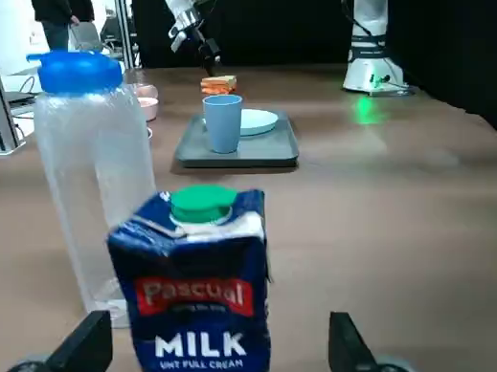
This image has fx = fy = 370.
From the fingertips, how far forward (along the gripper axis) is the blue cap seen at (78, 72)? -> 12.8 cm
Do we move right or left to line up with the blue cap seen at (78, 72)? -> left
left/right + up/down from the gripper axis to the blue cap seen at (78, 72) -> left by 11.4 cm, up by 12.6 cm
